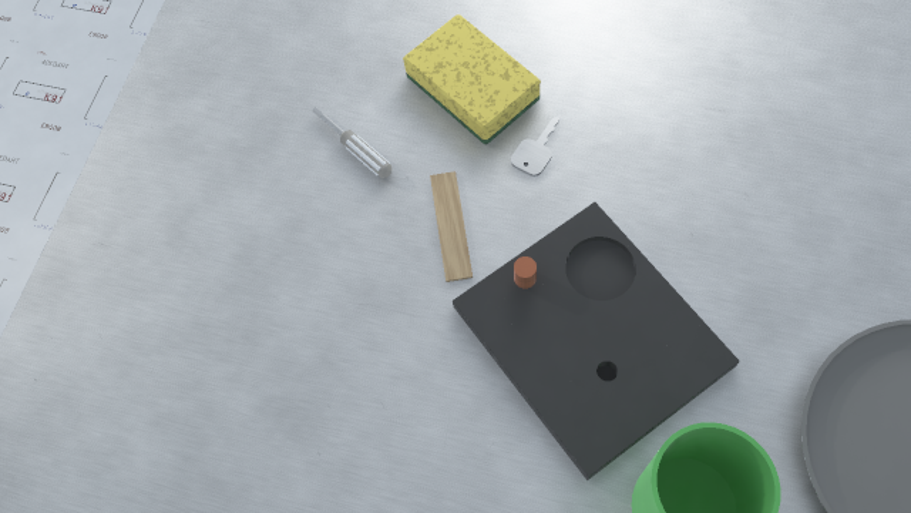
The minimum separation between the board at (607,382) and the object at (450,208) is 10 mm.
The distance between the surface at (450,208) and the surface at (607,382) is 183 mm.
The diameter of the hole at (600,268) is 51 mm.
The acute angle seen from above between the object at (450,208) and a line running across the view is 82°.
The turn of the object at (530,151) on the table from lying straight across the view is 57°.
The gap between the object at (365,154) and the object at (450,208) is 31 mm.
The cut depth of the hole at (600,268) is 7 mm.
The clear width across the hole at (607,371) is 15 mm.
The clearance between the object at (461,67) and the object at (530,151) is 19 mm.
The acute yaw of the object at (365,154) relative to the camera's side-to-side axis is 45°.
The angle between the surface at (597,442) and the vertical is 90°.
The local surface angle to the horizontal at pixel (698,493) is 0°.
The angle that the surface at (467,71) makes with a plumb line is 90°.
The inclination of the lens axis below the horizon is 66°.
